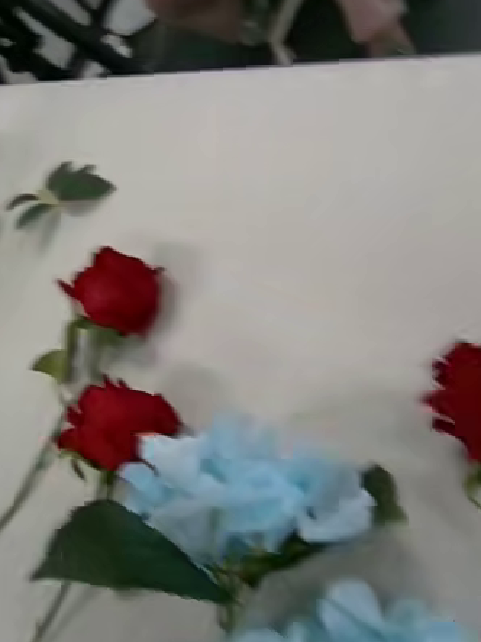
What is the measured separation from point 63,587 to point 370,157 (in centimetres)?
40.6

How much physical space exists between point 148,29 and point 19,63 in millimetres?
1388

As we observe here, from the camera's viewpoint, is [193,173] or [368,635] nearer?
[368,635]

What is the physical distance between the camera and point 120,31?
2.317 metres

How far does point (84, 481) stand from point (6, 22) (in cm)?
94.4

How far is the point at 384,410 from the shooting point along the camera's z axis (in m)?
0.343

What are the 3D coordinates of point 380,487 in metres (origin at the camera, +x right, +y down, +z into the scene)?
(0.079, 0.094, 0.318)

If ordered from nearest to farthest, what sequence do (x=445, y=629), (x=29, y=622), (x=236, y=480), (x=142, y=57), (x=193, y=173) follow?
(x=445, y=629)
(x=236, y=480)
(x=29, y=622)
(x=193, y=173)
(x=142, y=57)

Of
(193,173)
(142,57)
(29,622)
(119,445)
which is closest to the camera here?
(119,445)

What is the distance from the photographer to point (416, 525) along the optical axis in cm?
30.6

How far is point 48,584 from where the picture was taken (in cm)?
44.1

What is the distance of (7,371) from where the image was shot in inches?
23.46

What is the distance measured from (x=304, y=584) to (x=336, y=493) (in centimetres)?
8.4

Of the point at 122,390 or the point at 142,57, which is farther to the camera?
the point at 142,57

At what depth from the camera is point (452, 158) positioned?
38.8 centimetres

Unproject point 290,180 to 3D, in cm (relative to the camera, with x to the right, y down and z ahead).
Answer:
(3.9, -11.1, 46.6)

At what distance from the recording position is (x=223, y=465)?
0.889 feet

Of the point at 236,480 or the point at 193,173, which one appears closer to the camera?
the point at 236,480

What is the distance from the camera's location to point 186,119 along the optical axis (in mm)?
584

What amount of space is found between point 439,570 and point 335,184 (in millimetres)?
275

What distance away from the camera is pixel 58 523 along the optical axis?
1.518 feet

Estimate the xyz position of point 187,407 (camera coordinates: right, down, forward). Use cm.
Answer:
(-4.1, 6.7, 43.2)

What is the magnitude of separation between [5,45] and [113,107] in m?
0.535
